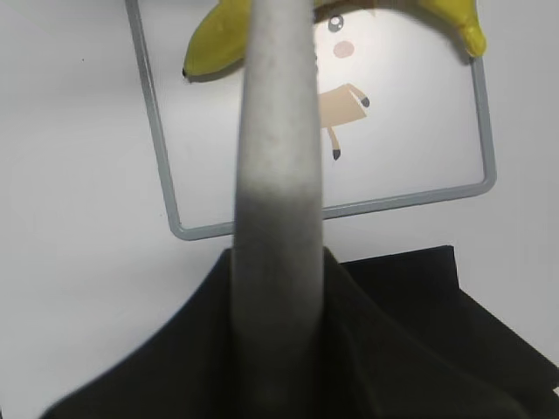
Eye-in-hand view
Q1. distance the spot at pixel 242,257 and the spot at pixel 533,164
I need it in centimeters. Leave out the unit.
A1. 27

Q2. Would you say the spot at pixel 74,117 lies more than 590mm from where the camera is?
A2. No

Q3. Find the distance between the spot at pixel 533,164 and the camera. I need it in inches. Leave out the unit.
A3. 11

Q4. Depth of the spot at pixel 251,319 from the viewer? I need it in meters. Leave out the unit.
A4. 0.07

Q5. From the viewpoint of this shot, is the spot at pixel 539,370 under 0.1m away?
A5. No

